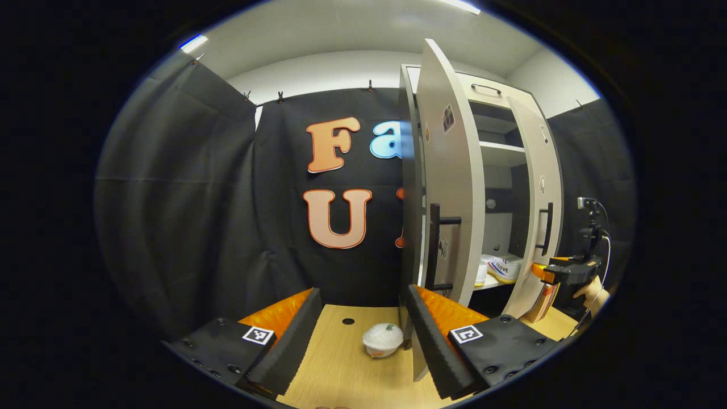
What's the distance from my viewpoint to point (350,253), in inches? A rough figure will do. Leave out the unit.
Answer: 32
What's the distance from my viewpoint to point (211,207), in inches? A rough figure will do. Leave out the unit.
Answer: 22
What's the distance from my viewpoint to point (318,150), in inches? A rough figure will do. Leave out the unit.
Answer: 33
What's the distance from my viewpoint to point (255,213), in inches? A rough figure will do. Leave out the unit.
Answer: 30
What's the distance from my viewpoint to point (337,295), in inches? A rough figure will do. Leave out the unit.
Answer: 33
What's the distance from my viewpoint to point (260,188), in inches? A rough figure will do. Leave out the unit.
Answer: 31
